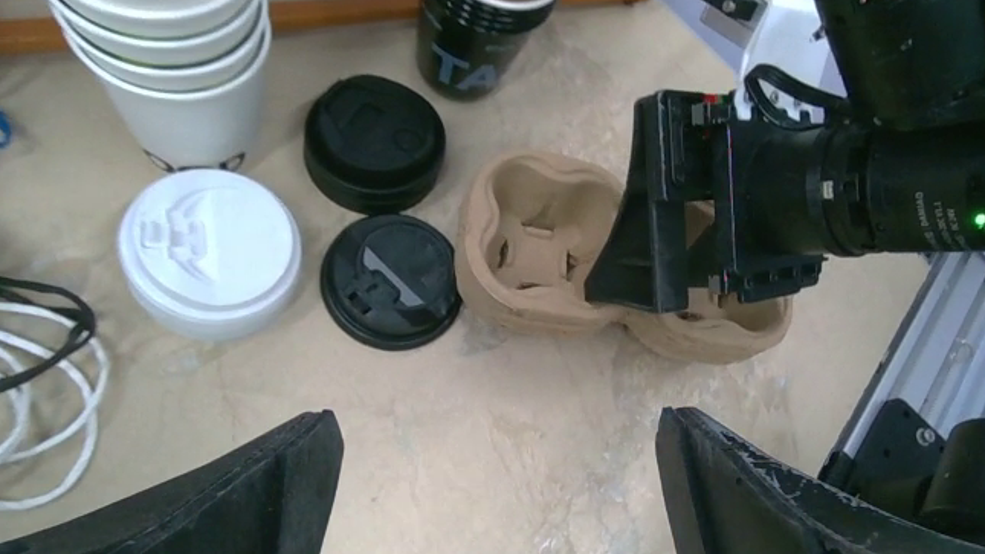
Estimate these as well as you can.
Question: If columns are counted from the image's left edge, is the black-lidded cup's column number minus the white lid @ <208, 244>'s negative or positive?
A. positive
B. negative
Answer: A

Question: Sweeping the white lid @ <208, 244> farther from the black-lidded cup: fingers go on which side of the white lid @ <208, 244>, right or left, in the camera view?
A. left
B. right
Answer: B

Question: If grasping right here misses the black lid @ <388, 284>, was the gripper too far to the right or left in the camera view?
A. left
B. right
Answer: B

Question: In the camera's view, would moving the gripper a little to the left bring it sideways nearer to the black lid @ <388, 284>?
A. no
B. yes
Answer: B

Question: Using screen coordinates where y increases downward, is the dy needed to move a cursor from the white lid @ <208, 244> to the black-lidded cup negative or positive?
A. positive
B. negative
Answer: B

